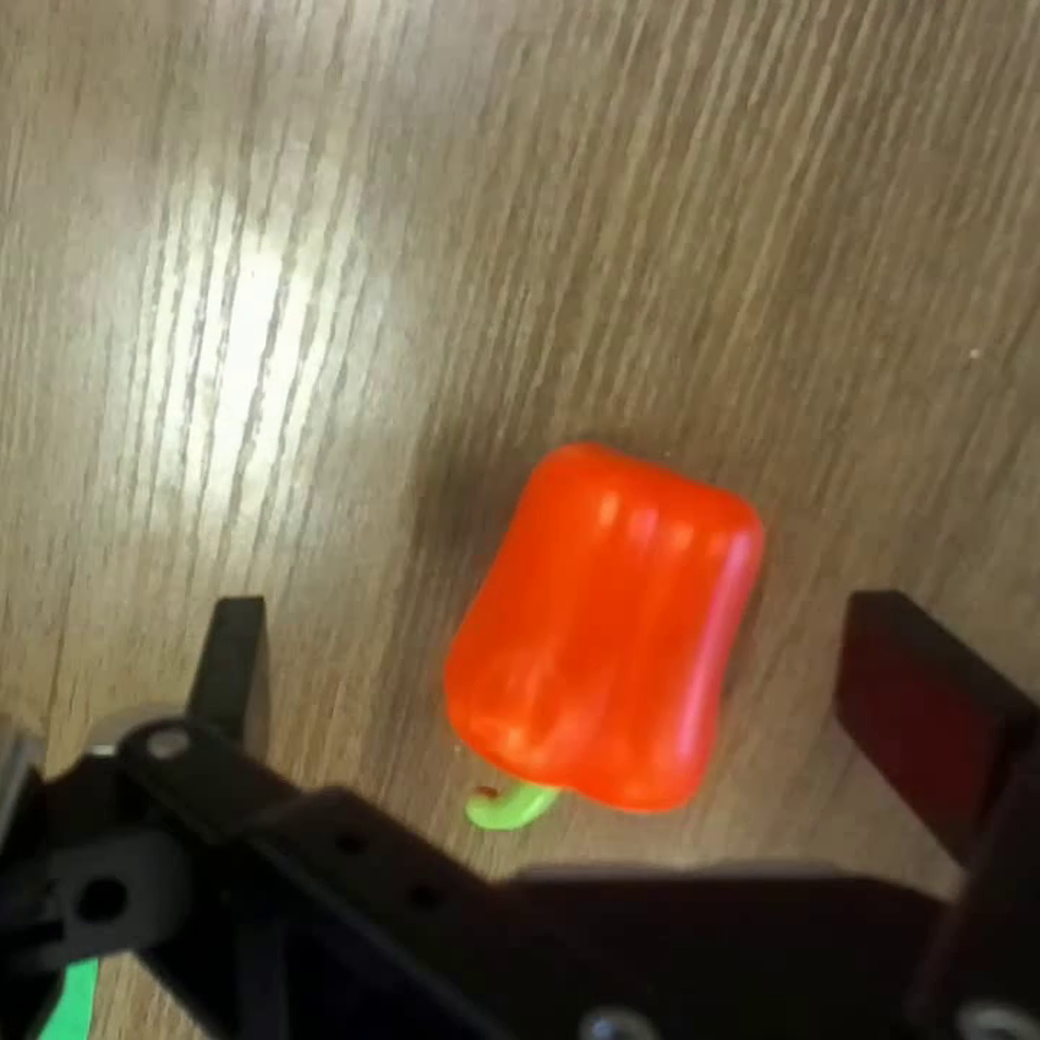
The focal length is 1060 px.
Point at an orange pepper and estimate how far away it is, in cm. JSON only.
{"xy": [600, 637], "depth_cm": 16.6}
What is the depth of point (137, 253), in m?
0.216
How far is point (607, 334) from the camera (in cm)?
20.7
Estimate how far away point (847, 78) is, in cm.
18.9
